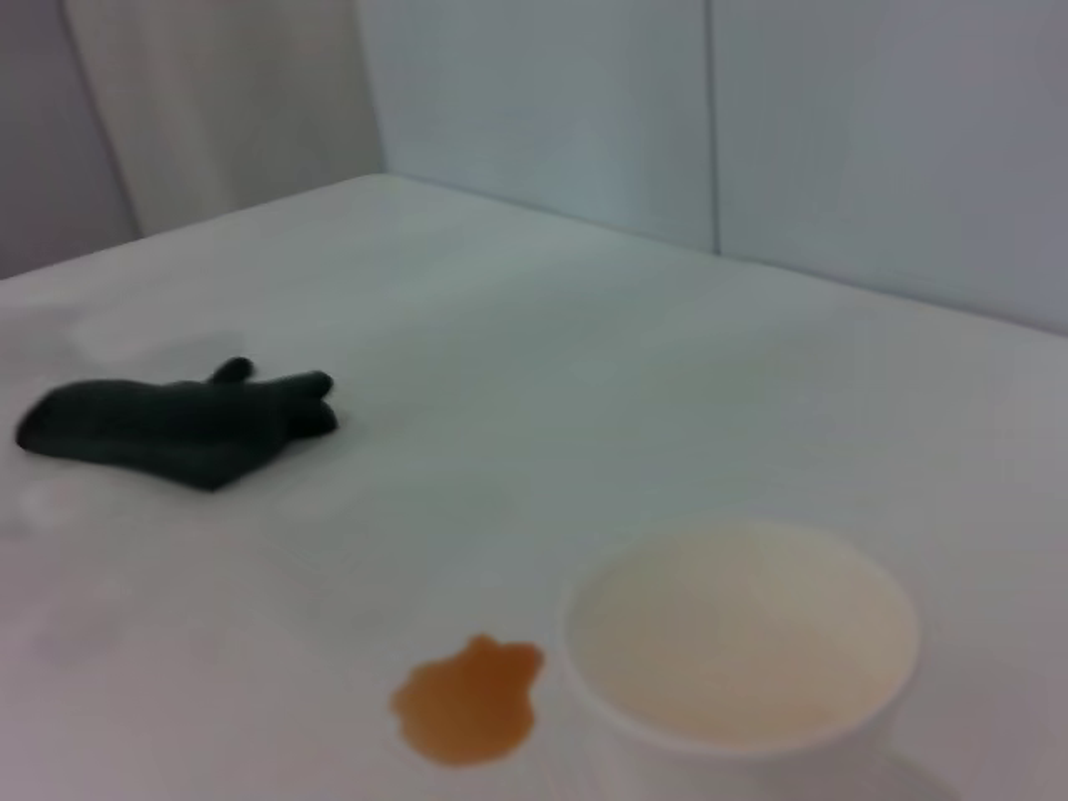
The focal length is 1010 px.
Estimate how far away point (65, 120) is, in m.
1.477
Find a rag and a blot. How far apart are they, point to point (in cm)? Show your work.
Rag: pixel (176, 426), depth ≈ 44.6 cm
Blot: pixel (471, 698), depth ≈ 31.8 cm
Offset across the image ≈ 16.1 cm
Depth offset = 44.6 - 31.8 = 12.8 cm
Distance = sqrt(offset across the image^2 + depth offset^2) = sqrt(16.1^2 + 12.8^2) = 20.6 cm
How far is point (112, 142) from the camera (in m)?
1.569
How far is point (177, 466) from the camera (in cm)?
44.2
